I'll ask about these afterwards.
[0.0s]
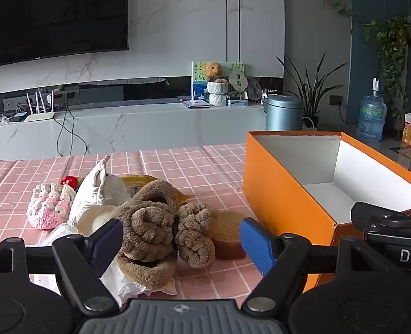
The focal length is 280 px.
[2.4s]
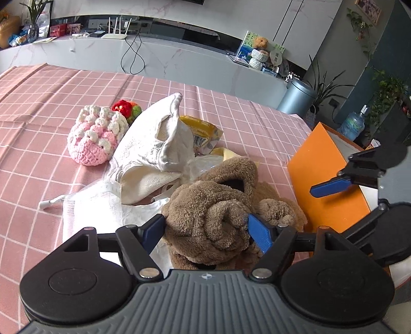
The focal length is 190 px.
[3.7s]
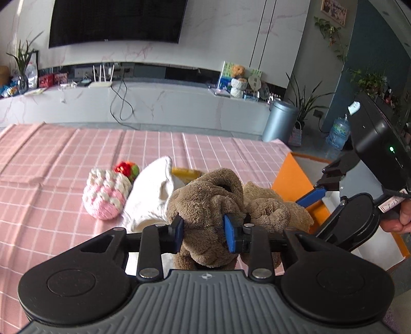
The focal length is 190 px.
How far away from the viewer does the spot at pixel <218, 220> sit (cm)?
~13.3 centimeters
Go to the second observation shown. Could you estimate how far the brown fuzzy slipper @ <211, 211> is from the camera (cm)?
~14.4 centimeters
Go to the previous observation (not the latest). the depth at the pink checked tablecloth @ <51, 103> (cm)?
~27.8 centimeters
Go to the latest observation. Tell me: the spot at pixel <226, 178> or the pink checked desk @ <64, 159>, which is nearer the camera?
the spot at pixel <226, 178>
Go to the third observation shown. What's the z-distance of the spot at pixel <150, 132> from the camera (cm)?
~55.8 centimeters
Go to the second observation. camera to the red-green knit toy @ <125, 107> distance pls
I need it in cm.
~26.0 centimeters
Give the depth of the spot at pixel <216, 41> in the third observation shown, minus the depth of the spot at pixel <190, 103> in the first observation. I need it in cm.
-42.7 centimeters
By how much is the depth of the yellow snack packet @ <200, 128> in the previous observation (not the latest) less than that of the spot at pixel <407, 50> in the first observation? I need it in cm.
164.4 centimeters
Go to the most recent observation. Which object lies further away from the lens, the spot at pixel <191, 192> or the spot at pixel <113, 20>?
the spot at pixel <113, 20>
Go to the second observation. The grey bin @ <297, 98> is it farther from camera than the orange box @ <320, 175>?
yep
